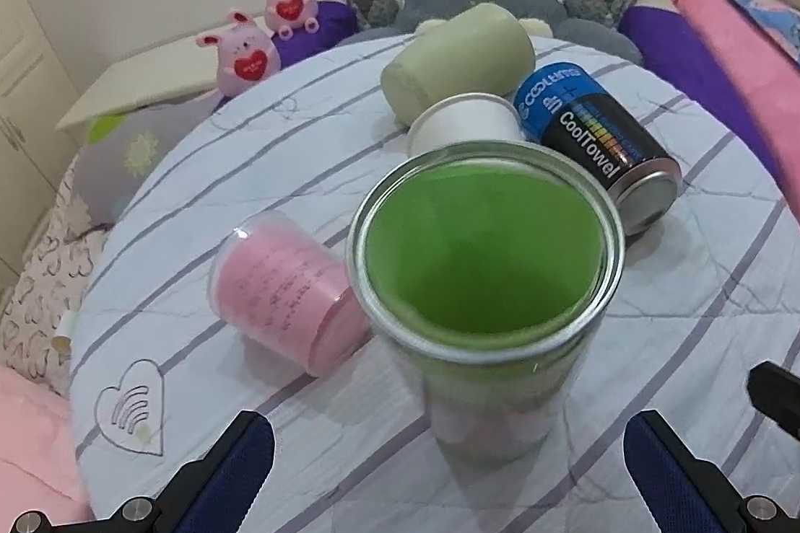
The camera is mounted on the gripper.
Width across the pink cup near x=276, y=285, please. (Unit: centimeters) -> 6 centimeters
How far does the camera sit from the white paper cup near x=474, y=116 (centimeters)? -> Maybe 23 centimeters.
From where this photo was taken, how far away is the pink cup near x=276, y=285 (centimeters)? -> About 19 centimeters.
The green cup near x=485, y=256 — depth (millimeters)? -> The green cup near x=485, y=256 sits about 143 millimeters away.
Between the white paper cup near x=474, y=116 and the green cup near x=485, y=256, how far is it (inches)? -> About 5 inches, straight-line.
